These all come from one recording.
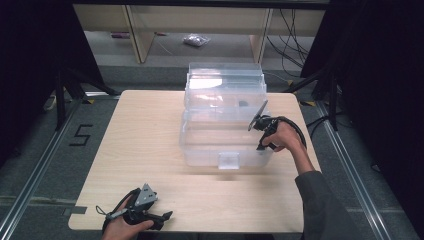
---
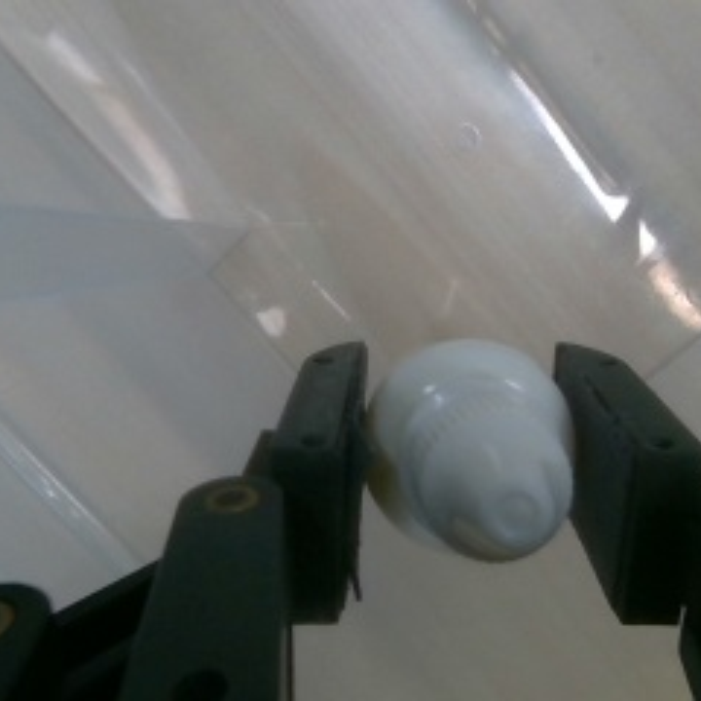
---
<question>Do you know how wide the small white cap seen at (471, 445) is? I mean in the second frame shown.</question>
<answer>27 millimetres</answer>
